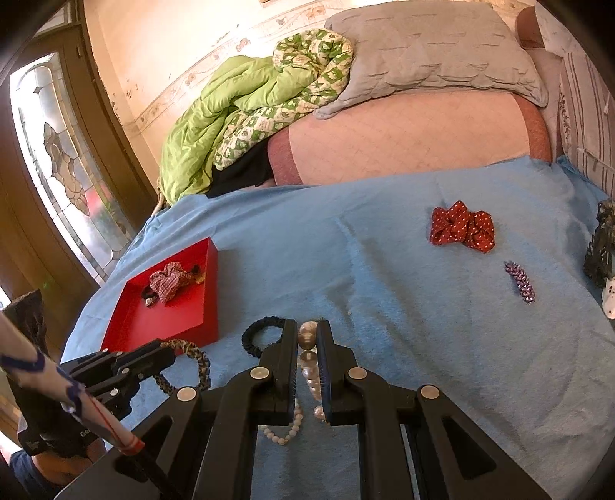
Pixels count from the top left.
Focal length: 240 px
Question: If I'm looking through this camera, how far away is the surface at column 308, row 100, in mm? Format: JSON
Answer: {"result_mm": 495}

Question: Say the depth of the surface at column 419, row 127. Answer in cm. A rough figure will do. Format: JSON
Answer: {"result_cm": 42}

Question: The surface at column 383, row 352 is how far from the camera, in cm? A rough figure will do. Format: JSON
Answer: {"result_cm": 19}

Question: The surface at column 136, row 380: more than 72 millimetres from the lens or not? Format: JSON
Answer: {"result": true}

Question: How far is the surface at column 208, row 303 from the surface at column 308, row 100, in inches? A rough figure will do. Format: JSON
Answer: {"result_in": 21}

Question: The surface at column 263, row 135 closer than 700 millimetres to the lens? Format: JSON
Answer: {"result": true}

